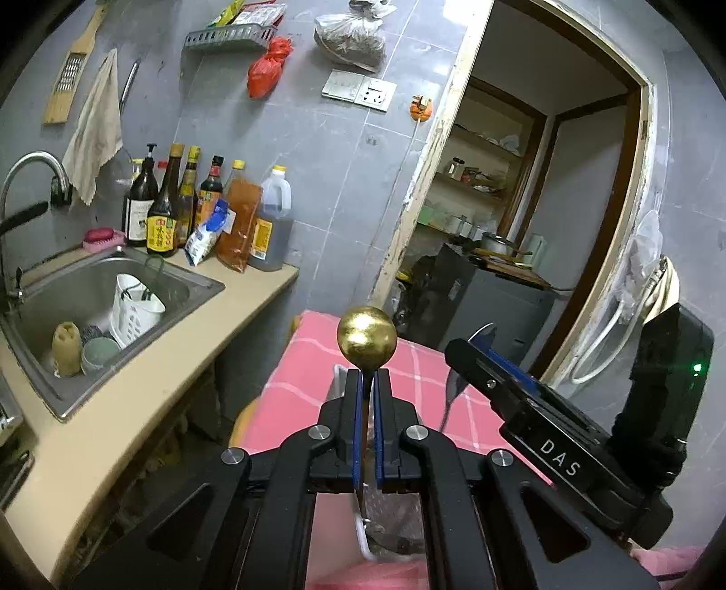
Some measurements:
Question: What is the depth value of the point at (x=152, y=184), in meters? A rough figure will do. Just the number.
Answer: 0.48

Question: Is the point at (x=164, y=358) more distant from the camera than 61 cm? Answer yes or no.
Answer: no

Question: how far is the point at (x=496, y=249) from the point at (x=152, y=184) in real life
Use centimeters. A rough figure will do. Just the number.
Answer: 146

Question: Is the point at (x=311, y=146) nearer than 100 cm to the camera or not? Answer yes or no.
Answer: yes

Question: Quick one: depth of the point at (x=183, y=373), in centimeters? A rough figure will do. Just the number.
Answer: 29

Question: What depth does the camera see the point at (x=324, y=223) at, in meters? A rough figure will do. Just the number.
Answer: 0.68

